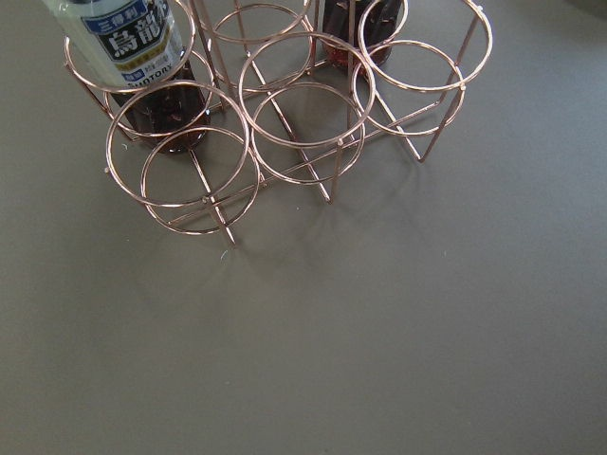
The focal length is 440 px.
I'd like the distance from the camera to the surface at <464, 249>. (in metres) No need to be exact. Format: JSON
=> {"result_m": 0.37}
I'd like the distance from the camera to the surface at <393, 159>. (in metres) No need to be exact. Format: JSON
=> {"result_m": 0.39}
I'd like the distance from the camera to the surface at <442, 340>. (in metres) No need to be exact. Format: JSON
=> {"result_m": 0.35}
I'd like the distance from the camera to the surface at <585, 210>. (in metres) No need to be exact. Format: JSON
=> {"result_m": 0.37}
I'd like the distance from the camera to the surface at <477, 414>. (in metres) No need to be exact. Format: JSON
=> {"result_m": 0.33}
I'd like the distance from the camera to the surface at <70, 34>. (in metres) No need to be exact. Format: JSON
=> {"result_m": 0.24}
